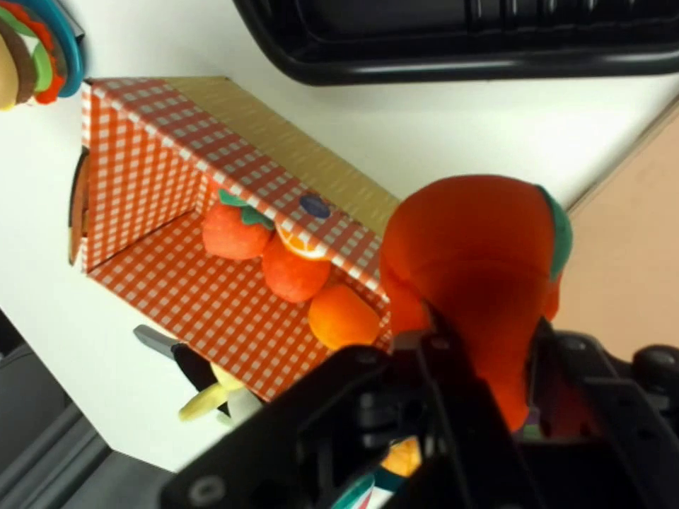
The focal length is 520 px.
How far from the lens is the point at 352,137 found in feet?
1.13

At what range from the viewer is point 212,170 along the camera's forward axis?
0.27 m

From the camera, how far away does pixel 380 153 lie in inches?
13.33

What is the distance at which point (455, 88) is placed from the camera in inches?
11.36

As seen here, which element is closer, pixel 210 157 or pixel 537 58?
pixel 537 58

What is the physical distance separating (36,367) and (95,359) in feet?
8.99

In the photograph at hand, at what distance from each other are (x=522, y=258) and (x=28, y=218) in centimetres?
64.2

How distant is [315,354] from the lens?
421 mm

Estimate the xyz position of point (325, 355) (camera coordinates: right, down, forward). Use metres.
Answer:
(-0.011, 0.082, 0.423)

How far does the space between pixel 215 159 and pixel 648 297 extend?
0.26 m

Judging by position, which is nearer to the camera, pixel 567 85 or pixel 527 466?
pixel 527 466

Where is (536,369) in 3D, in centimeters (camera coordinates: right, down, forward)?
(5.0, 2.9, 12.8)

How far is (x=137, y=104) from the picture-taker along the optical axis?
0.28 m

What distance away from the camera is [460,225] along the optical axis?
0.455 ft

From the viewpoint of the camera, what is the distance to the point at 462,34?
0.26 meters

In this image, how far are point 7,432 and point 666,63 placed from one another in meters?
3.63

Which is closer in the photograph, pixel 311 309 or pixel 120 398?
pixel 311 309

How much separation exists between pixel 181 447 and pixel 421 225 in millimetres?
854

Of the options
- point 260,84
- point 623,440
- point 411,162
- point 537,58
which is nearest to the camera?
point 623,440

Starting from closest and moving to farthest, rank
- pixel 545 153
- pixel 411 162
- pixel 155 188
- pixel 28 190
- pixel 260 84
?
pixel 545 153 < pixel 411 162 < pixel 260 84 < pixel 155 188 < pixel 28 190

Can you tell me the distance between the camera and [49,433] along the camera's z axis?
225.3 centimetres

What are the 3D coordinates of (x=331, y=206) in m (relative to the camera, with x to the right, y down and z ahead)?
(-0.004, -0.028, 0.301)

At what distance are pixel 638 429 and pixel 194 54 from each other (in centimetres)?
36.0
